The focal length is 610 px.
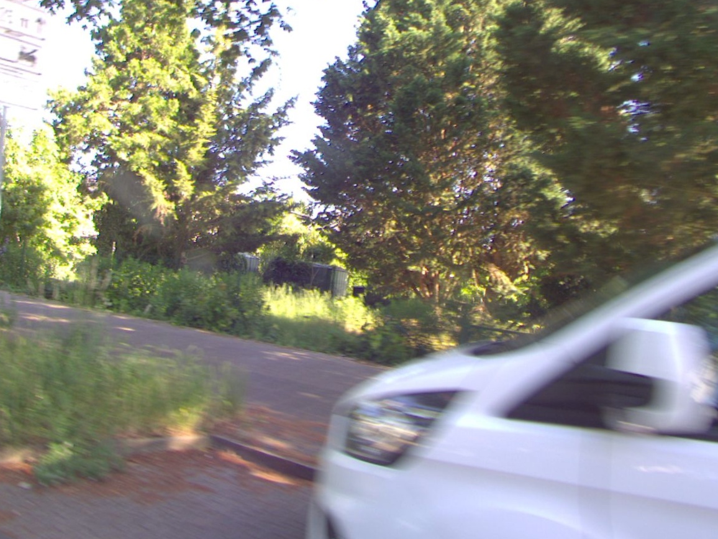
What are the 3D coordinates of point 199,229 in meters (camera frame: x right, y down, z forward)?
(-5.24, -1.25, 19.38)

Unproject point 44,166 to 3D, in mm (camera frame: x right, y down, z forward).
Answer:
(-9846, -3098, 18000)

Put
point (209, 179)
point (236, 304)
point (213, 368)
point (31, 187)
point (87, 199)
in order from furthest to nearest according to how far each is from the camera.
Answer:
point (209, 179)
point (87, 199)
point (31, 187)
point (236, 304)
point (213, 368)

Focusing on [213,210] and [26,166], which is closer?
[26,166]

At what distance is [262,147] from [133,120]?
4.46 metres

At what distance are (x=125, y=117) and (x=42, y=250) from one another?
573 cm

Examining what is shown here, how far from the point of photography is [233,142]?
20547 mm

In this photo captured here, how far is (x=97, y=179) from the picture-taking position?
20764 mm

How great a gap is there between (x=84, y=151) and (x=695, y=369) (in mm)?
21625

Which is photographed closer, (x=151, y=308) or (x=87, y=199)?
(x=151, y=308)

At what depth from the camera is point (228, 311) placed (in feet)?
36.0

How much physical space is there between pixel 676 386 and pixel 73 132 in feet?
65.6

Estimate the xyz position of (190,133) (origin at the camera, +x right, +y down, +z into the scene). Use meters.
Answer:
(-4.99, -3.85, 17.59)

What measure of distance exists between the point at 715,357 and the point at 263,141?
1794 cm

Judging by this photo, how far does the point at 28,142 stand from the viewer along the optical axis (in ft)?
56.8

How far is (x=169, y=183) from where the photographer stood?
20.6 m

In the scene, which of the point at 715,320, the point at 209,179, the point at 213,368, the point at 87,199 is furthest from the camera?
the point at 209,179

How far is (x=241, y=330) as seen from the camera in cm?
1080

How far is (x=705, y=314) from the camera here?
1.92 meters

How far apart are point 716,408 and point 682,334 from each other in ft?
0.71

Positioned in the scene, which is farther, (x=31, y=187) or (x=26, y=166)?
(x=26, y=166)

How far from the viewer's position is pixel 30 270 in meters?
14.5

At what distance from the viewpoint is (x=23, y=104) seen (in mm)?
4370
